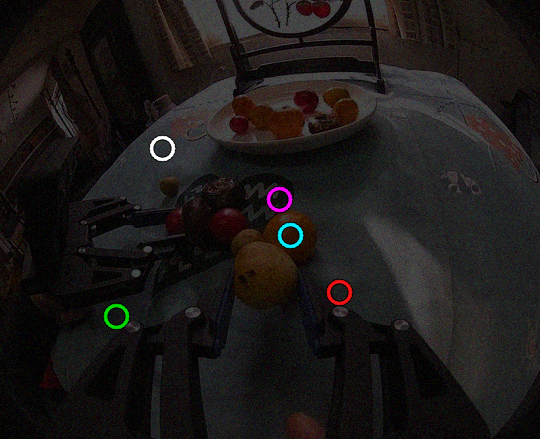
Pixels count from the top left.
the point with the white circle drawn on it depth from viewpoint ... 36.1 cm
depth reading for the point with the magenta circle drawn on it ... 19.3 cm
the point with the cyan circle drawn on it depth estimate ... 13.3 cm
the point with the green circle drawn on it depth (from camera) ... 15.7 cm
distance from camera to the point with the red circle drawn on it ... 12.4 cm
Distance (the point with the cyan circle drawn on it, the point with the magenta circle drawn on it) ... 6.7 cm
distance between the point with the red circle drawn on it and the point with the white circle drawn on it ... 39.9 cm
